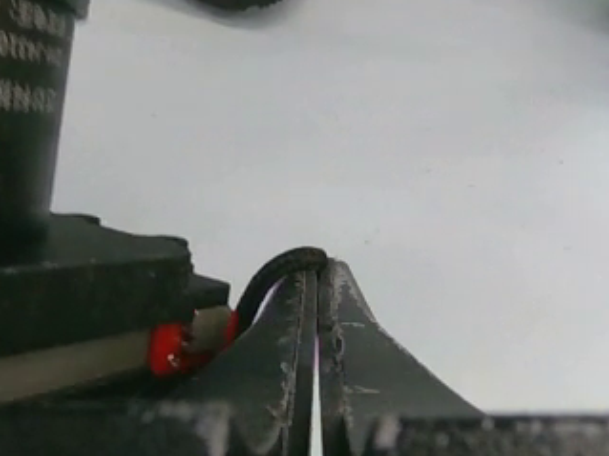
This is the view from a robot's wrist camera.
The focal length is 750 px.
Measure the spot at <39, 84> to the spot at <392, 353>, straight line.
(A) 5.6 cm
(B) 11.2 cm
A
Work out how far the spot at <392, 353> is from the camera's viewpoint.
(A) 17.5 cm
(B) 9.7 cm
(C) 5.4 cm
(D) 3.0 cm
B
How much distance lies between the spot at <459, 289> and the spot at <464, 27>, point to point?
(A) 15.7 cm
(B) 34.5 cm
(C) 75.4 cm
A
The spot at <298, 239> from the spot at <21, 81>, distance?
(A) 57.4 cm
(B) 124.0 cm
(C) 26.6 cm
C
